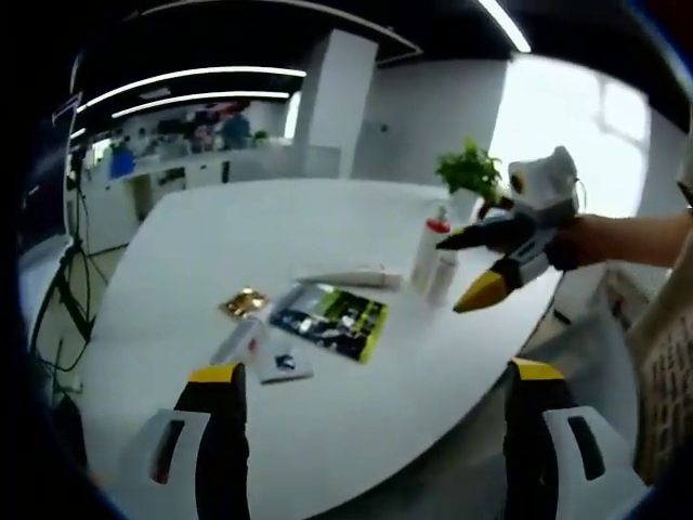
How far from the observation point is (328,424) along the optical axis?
189 mm

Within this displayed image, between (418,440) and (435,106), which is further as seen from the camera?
(435,106)

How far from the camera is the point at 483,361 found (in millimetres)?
289

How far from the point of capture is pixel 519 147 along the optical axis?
1764 mm

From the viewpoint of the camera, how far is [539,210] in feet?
0.58

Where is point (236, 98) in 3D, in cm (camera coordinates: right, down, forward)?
(-318.3, -406.0, 371.8)

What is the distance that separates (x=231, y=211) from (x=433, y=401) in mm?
703

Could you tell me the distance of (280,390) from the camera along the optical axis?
21.0cm

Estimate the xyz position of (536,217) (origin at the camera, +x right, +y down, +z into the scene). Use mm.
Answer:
(171, -50, 185)

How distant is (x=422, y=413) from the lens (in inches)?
8.39

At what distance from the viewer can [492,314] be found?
15.38 inches

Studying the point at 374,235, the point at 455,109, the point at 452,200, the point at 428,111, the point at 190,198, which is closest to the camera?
the point at 374,235

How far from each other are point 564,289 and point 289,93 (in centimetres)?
652.1

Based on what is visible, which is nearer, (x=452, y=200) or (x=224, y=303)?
(x=224, y=303)

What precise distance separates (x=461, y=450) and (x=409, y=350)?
154 mm

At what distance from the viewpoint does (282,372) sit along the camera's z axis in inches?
8.99

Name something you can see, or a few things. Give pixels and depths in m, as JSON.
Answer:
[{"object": "white table", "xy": [217, 249], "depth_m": 0.415}]

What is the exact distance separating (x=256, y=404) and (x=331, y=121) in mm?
2875
